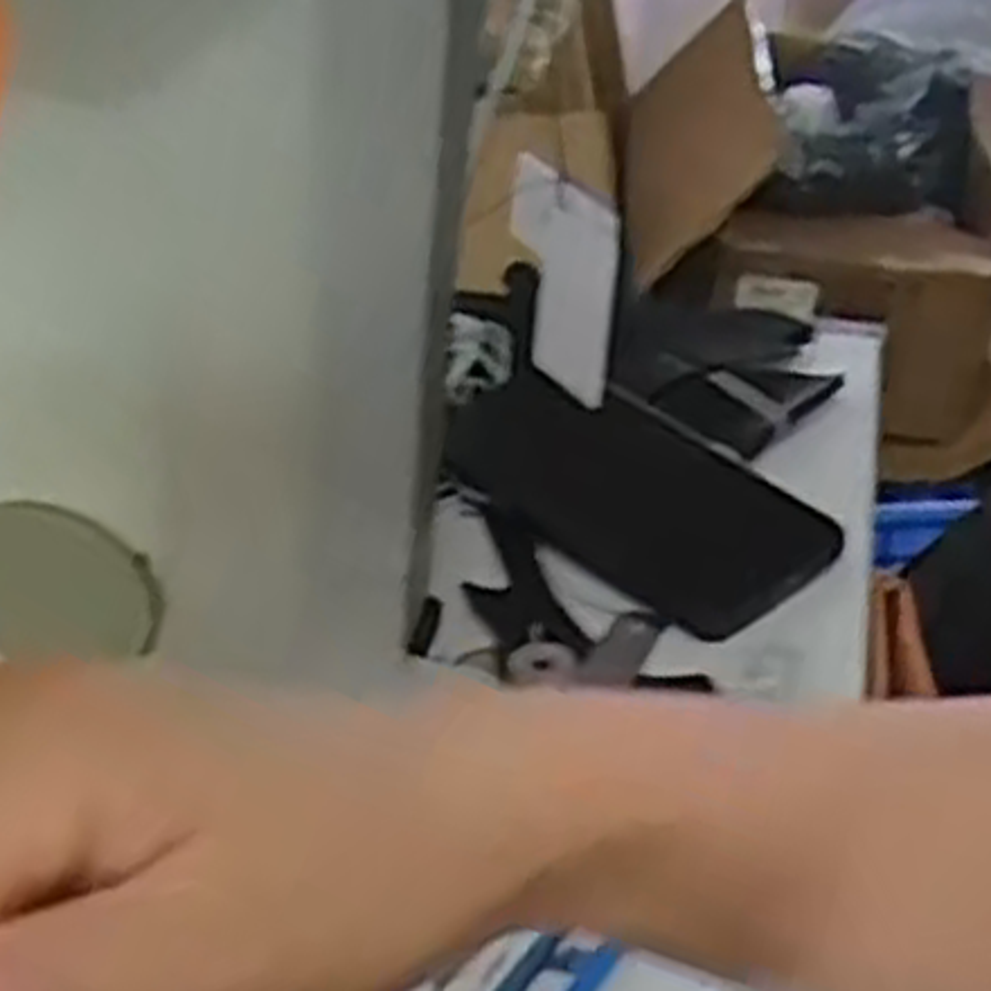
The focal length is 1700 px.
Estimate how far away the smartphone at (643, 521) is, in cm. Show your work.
Edges: (460, 406), (788, 599)
True size across the line of sight ≈ 14.4 cm
Size in the image = √((788 − 460)² + (599 − 406)²) = 381 px
Depth = focal length × true size ÷ size in the image = 1700 × 14.4 ÷ 381 = 64.3 cm
